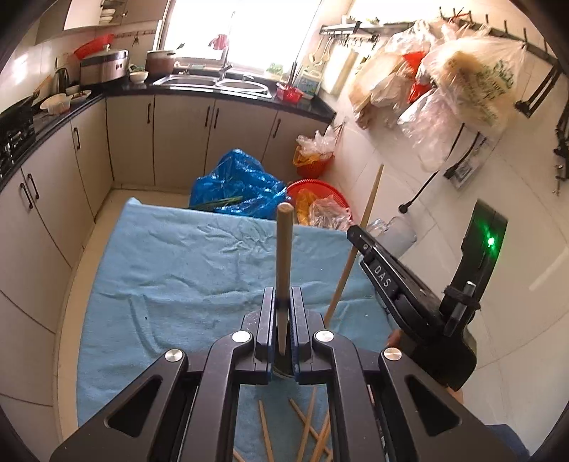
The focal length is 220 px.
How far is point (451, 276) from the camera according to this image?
1.569 feet

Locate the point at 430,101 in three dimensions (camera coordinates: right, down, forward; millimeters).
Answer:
(399, -367, 407)

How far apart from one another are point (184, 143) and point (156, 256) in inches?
41.96

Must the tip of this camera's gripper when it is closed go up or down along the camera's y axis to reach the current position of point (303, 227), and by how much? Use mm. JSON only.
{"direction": "up", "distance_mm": 59}

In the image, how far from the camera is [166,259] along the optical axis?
377 millimetres

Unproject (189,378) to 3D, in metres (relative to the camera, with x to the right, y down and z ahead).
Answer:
(-0.034, 0.051, 0.061)

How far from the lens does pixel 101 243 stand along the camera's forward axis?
1.002m

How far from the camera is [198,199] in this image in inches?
27.65

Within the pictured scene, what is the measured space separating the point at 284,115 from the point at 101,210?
1377mm

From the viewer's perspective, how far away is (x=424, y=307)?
101 millimetres

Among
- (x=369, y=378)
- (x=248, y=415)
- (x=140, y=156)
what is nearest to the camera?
(x=369, y=378)

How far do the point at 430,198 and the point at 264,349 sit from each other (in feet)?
2.299

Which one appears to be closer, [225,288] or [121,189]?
[225,288]

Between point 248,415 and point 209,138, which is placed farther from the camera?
point 209,138

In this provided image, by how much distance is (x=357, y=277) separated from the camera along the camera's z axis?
510 millimetres

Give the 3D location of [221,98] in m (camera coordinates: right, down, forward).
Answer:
(-0.339, -0.768, 1.000)

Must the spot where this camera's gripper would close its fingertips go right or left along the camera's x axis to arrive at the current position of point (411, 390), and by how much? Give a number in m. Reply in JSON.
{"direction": "right", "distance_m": 0.045}

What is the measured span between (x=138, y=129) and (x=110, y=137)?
0.234 m

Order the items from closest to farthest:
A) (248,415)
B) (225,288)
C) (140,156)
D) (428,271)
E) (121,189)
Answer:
(248,415) → (225,288) → (428,271) → (140,156) → (121,189)

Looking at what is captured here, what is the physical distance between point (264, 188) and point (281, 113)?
2.355 ft

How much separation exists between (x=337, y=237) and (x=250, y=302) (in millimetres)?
308

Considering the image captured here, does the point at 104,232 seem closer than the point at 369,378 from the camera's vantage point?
No

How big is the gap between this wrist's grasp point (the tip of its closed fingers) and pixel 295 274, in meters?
0.331

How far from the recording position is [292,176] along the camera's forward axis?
1.492 m

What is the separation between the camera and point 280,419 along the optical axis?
256 mm

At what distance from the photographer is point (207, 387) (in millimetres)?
52

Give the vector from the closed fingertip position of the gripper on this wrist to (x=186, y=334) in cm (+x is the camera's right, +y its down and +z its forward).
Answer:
(-15.5, 12.3, 17.3)
